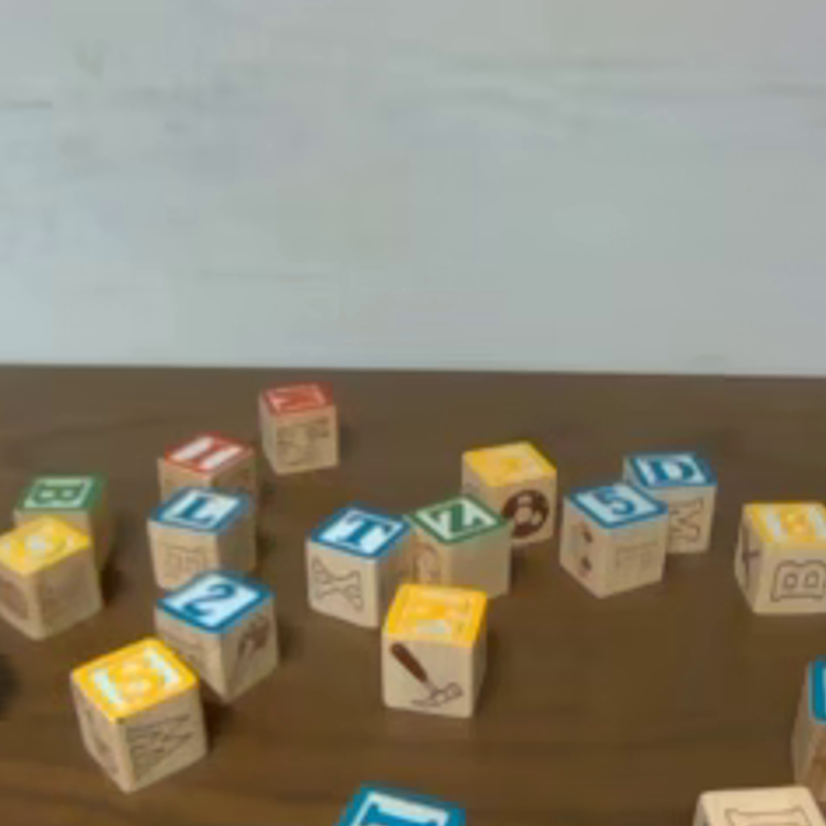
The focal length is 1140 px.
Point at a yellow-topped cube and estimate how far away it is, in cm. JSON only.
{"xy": [439, 614], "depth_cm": 37.1}
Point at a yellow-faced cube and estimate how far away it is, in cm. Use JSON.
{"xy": [134, 691], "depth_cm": 34.3}
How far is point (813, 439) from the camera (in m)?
0.542
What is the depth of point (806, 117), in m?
0.537
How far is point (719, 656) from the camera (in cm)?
40.2
